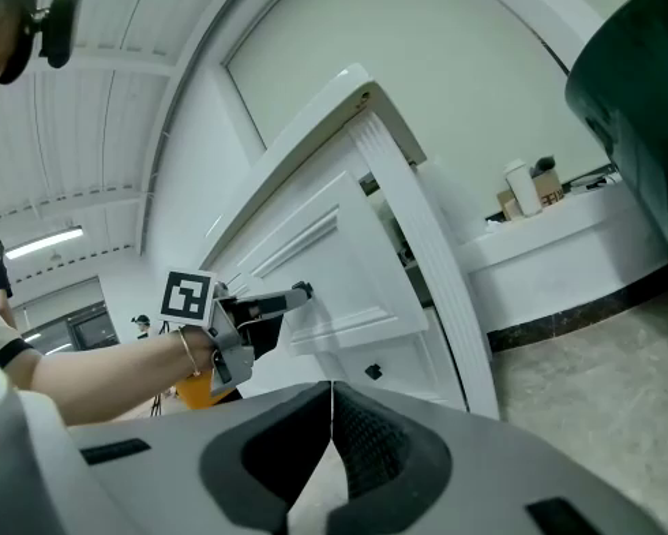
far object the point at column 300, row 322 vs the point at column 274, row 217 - the point at column 274, row 217
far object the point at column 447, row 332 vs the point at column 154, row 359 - the point at column 447, row 332
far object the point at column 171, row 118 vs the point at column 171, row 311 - the point at column 171, row 118
